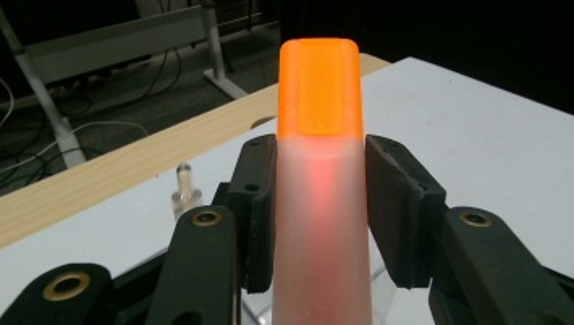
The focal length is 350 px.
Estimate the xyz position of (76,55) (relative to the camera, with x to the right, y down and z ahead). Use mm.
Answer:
(-823, -419, 1387)

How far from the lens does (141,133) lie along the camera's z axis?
153.3cm

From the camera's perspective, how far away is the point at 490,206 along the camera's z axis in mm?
291

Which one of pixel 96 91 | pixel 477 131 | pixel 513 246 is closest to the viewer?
pixel 513 246

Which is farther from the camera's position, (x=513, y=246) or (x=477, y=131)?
(x=477, y=131)

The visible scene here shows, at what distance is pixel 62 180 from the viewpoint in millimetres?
367

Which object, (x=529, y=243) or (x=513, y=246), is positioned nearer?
(x=513, y=246)

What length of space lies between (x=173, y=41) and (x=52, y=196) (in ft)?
4.600

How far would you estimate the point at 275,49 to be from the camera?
7.079ft

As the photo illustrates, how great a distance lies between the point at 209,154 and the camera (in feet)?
1.180

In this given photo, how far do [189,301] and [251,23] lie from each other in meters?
2.560

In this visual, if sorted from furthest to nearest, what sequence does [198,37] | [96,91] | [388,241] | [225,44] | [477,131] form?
1. [225,44]
2. [96,91]
3. [198,37]
4. [477,131]
5. [388,241]

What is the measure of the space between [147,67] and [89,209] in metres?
1.911

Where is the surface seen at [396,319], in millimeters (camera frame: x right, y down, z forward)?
(71, 101, 223)

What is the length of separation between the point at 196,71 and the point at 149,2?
1.346 feet

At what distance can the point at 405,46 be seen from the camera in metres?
1.078

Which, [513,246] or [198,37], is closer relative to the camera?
[513,246]

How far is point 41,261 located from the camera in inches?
10.56

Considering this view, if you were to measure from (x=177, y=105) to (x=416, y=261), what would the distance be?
173.6cm

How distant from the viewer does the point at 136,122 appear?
160.0 centimetres

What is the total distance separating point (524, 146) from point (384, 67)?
0.247 meters

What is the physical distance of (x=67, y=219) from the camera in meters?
0.300

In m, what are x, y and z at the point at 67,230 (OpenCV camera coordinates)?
(-0.179, 0.055, 0.290)
